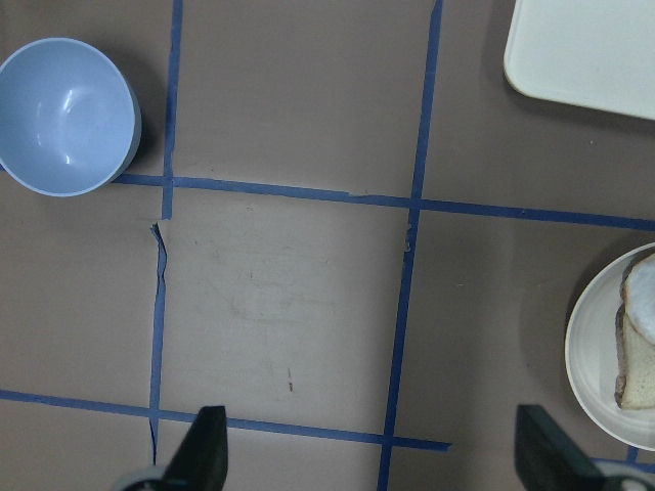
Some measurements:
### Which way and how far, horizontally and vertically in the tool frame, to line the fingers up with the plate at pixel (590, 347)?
23.3 cm to the right, 7.0 cm down.

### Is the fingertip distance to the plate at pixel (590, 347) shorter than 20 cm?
Nope.

